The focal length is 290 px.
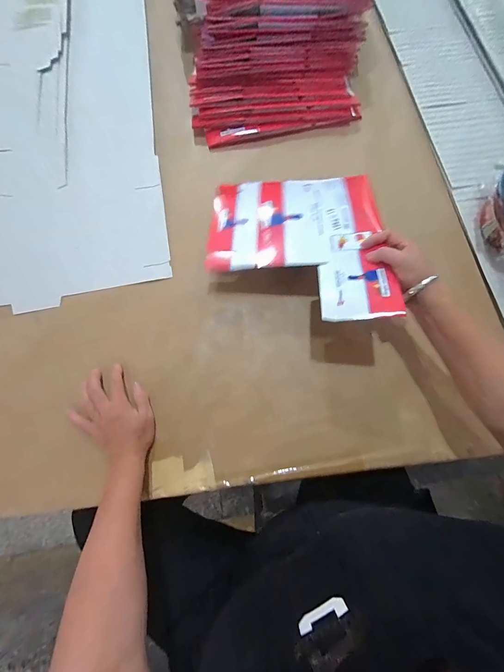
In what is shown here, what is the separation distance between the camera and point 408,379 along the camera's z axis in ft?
1.576

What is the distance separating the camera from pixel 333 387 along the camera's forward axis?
47.1 centimetres

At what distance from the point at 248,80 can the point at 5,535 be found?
161.8 cm

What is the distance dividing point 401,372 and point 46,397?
663 mm

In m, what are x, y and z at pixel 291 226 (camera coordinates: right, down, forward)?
(0.068, -0.190, 0.496)

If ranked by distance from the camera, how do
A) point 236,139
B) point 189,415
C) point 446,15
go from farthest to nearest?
point 446,15
point 236,139
point 189,415

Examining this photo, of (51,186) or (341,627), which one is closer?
(341,627)

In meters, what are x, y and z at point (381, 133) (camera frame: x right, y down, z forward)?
(0.278, -0.434, 0.615)

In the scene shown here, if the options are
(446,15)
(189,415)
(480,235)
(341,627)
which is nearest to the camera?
(341,627)

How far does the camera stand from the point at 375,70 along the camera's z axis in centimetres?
65.1

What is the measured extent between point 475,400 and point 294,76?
0.720 metres

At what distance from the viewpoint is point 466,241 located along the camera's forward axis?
21.71 inches

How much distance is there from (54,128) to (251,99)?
1.406 feet

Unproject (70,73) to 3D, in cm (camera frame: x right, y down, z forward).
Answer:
(-41.9, -60.4, 66.0)

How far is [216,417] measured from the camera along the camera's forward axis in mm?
477

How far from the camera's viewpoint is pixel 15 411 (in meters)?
0.511

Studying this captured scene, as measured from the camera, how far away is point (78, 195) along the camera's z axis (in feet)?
1.885

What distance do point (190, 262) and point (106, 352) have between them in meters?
0.220

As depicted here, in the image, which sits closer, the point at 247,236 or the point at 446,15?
the point at 247,236

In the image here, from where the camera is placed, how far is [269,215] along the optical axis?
521 mm

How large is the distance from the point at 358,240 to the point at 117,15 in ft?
2.678

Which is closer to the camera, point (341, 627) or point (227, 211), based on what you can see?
point (341, 627)

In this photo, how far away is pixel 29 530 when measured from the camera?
1.074 m
